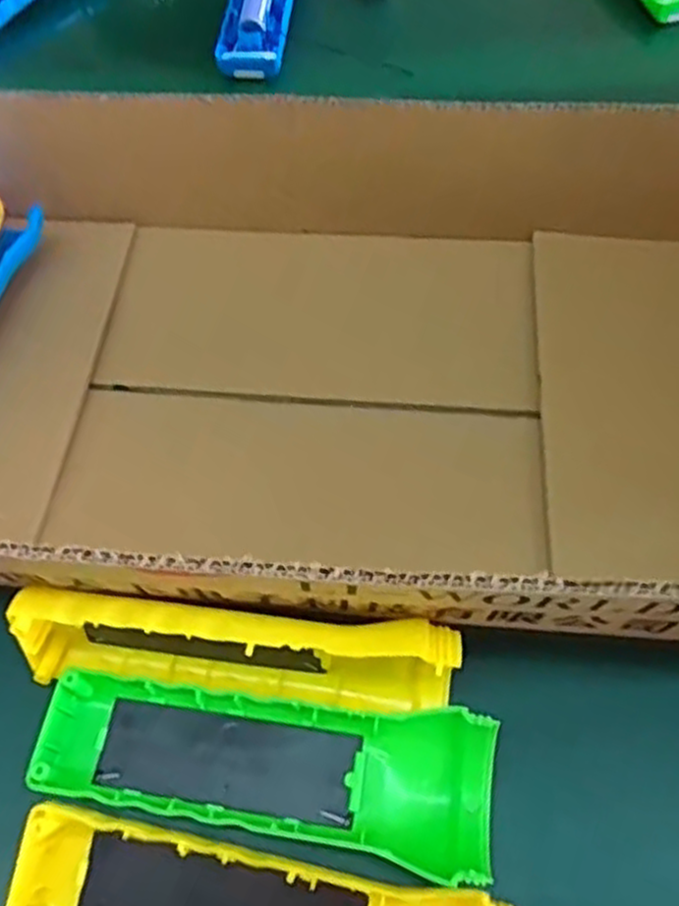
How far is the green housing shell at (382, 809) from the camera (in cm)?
26.1
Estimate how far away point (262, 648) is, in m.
0.254
